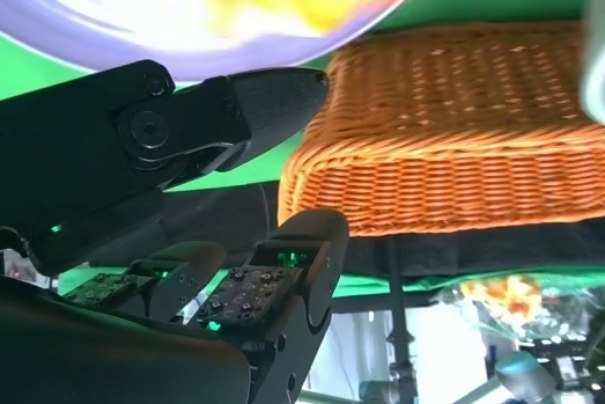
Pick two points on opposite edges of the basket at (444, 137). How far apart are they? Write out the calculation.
Physical span ≈ 13.3 cm
Edge pixels: (303, 137), (588, 120)
Span in the image = √((588 − 303)² + (137 − 120)²) = 286 px
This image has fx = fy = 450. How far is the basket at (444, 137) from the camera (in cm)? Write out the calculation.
Depth = focal length × physical span ÷ span in the image = 450 × 13.3 ÷ 286 = 20.9 cm
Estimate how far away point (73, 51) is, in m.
0.22
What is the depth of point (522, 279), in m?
0.86
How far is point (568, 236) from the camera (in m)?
0.82
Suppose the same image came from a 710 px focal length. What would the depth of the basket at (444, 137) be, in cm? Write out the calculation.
Depth = focal length × physical span ÷ span in the image = 710 × 13.3 ÷ 286 = 33.0 cm
